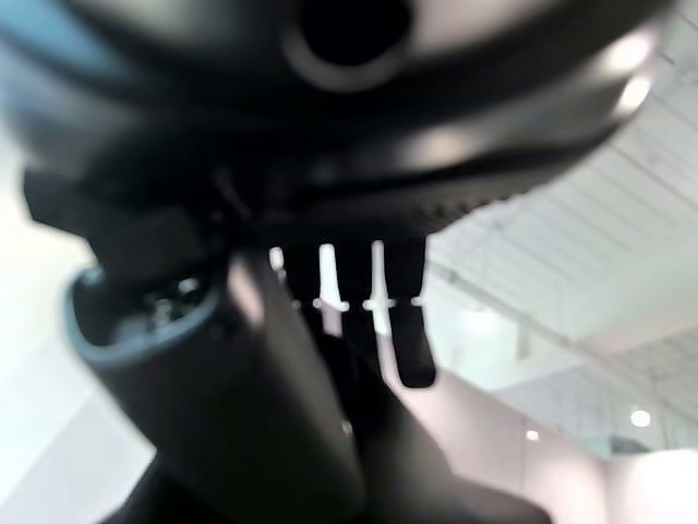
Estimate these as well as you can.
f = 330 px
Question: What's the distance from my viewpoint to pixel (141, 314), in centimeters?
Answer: The depth is 5.8 cm.

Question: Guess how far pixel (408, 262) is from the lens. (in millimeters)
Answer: 133 mm.

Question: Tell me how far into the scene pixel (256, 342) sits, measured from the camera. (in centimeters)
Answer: The depth is 5.8 cm.

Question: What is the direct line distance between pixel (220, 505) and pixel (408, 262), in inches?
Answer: Straight line: 3.8 in.

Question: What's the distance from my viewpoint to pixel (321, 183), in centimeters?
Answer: 6.3 cm, roughly.

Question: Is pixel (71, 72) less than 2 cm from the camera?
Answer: no

